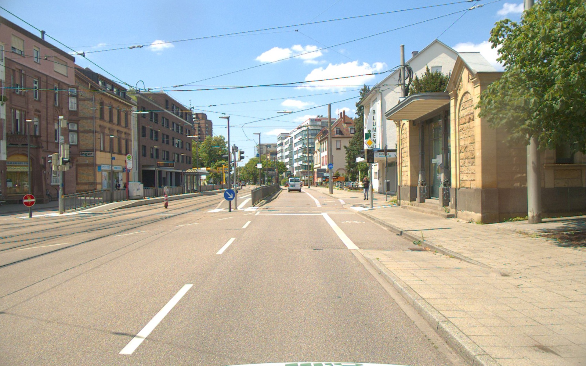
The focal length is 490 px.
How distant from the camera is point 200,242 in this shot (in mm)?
12928

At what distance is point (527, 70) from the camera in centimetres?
1265

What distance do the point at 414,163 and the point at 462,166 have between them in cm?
707

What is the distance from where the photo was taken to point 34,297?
672cm

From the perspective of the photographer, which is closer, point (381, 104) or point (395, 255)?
point (395, 255)

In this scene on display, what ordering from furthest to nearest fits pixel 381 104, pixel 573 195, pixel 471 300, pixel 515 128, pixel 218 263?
pixel 381 104
pixel 573 195
pixel 515 128
pixel 218 263
pixel 471 300

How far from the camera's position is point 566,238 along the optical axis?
11.7m

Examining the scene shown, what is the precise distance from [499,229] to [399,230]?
114 inches

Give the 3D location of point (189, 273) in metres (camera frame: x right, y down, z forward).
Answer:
(-1.81, 1.48, 8.19)

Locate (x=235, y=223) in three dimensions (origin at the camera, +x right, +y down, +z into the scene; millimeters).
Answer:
(-2380, 1598, 18916)

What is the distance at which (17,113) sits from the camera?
4188cm

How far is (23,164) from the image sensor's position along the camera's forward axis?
41.3m

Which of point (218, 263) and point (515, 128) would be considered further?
point (515, 128)

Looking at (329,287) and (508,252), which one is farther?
(508,252)

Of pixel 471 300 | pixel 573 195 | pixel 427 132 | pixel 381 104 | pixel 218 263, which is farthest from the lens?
pixel 381 104

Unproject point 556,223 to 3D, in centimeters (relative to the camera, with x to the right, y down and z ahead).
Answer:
(745, 119, 1418)

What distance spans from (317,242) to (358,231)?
3311 millimetres

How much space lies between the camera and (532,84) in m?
10.7

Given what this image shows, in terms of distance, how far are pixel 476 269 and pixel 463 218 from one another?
9.12 m

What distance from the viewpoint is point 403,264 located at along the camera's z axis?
29.2 feet

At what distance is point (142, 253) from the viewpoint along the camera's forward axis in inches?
439

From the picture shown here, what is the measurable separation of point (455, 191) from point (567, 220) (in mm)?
3900

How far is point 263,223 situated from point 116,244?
6848 millimetres
